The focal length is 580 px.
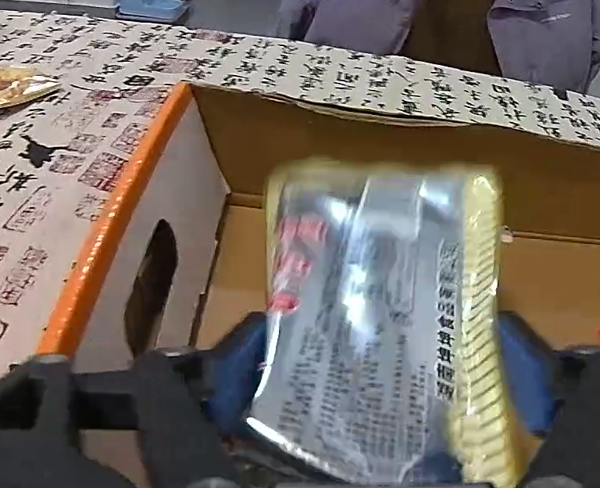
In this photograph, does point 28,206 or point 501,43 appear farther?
point 501,43

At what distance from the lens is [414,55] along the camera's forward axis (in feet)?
3.55

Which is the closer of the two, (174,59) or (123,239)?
(123,239)

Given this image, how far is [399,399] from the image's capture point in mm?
130

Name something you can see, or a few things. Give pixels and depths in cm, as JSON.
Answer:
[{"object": "open orange-rimmed cardboard box", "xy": [117, 199], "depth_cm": 20.0}]

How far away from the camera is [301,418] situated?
0.13 metres

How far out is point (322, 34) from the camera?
104.3cm

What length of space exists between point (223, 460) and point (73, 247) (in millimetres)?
240

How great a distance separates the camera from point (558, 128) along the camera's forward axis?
0.47 m

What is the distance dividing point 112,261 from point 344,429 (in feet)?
0.34

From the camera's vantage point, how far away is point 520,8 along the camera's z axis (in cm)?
96.1

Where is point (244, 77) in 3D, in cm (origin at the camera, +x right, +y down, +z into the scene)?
(-4.7, -13.5, 46.8)

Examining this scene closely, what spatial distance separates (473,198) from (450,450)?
2.90 inches

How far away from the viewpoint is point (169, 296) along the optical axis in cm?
23.3

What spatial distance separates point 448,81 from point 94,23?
0.36 meters

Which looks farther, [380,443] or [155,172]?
[155,172]

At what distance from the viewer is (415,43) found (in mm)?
1067

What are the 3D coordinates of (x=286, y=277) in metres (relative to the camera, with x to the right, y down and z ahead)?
(-0.004, 0.009, 0.151)
